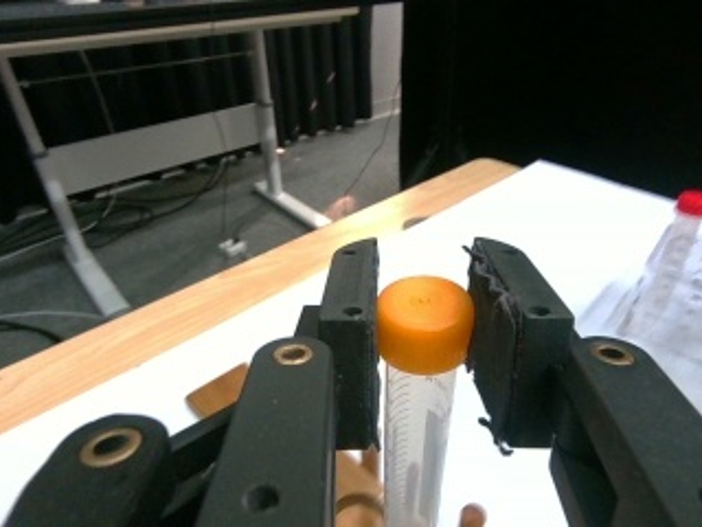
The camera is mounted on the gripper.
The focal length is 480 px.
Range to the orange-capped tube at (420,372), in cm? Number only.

8.8

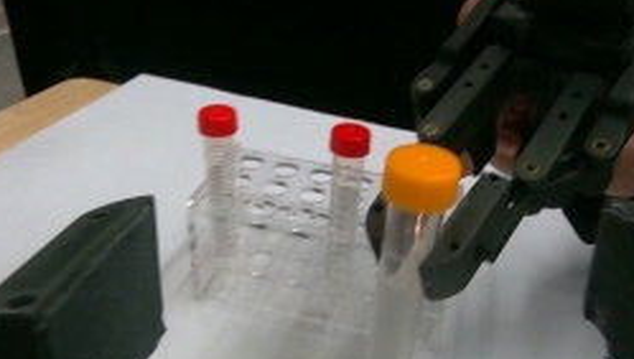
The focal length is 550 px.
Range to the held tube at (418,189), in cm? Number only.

14.7

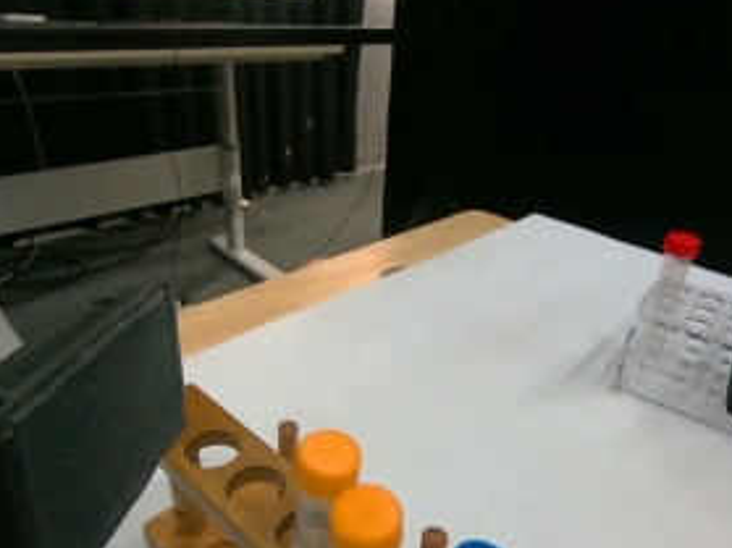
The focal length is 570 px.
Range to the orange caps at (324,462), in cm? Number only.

18.0

